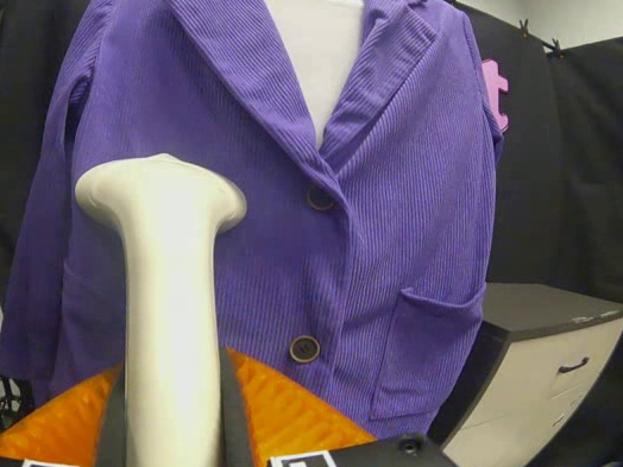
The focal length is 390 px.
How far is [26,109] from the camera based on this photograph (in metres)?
0.786

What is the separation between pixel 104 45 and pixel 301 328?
29.7 centimetres

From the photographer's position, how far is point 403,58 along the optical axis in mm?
333

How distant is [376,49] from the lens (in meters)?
0.313

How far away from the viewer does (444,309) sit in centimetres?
31.5

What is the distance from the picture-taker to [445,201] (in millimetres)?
335

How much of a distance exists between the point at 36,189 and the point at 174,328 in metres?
0.233

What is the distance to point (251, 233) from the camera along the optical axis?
0.906ft

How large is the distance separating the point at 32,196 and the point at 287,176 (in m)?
0.211

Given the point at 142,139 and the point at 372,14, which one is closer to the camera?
the point at 142,139

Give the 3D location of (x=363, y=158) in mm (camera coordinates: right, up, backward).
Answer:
(43, 66, -303)

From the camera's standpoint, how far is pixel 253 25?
0.283m

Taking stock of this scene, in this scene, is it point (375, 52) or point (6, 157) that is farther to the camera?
point (6, 157)

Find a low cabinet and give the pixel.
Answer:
(537, 380)

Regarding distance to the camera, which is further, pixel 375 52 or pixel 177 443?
pixel 375 52

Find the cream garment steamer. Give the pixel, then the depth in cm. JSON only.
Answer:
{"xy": [169, 333], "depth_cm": 11.7}

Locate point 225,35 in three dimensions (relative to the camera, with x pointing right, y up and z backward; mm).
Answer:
(-57, 180, -266)

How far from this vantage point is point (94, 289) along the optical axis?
23.3 cm

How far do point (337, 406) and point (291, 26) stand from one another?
372mm

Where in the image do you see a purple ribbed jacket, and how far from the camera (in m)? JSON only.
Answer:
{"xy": [228, 155], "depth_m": 0.271}
